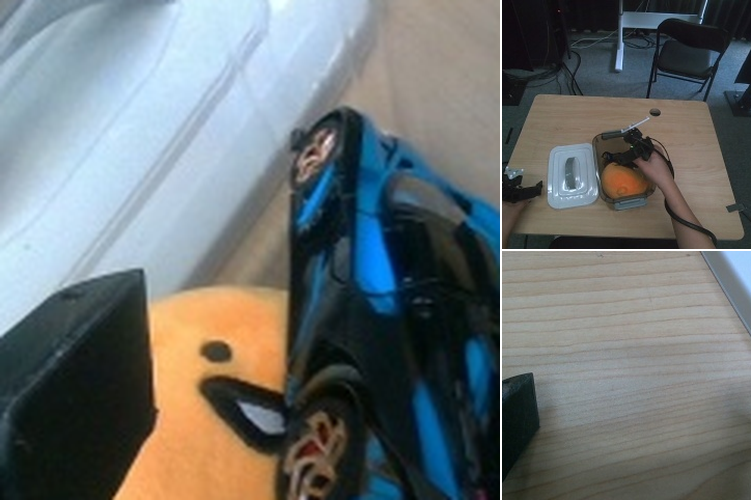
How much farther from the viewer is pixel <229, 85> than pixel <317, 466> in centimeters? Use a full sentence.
The additional distance from the camera to pixel <229, 85>, beyond pixel <317, 466>, is 15.4 centimeters.

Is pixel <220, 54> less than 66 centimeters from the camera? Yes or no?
Yes

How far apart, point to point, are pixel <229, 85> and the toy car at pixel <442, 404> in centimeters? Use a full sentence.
The estimated distance from the toy car at pixel <442, 404> to pixel <229, 85> is 18.0 centimeters.

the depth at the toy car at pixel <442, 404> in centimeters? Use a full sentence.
In this image, the depth of the toy car at pixel <442, 404> is roughly 11.2 centimeters.

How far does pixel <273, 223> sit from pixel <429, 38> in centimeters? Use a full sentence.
Taking depth into account, pixel <429, 38> and pixel <273, 223> are 9.0 centimeters apart.

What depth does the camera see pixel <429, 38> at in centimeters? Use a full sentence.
The distance from the camera to pixel <429, 38> comes out to 24.7 centimeters.

